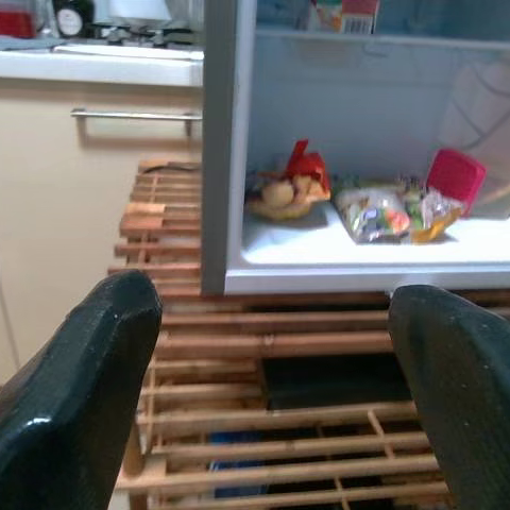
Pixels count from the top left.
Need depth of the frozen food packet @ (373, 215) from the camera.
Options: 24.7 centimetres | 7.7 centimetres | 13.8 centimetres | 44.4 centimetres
44.4 centimetres
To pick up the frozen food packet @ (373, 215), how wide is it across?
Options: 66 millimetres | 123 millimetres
66 millimetres
